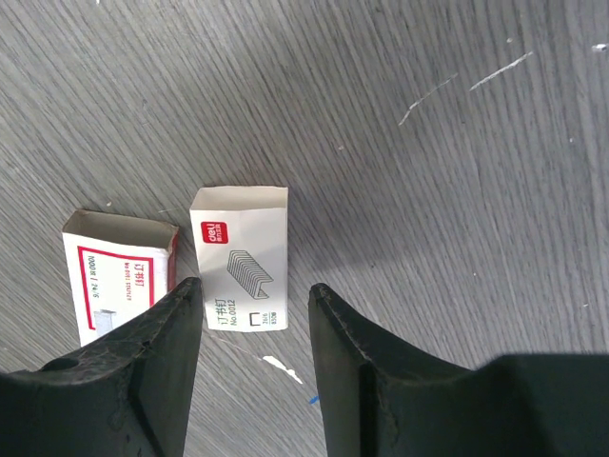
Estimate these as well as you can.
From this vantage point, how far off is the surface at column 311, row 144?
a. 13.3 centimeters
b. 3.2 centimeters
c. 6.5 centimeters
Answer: a
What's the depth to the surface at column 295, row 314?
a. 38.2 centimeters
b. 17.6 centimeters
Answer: b
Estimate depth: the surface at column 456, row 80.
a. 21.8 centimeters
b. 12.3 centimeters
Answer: b
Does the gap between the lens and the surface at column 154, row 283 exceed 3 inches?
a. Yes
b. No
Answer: a
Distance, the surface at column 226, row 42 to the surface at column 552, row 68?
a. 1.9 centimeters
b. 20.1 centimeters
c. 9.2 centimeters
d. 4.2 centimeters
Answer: c
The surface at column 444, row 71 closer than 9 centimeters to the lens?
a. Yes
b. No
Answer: b
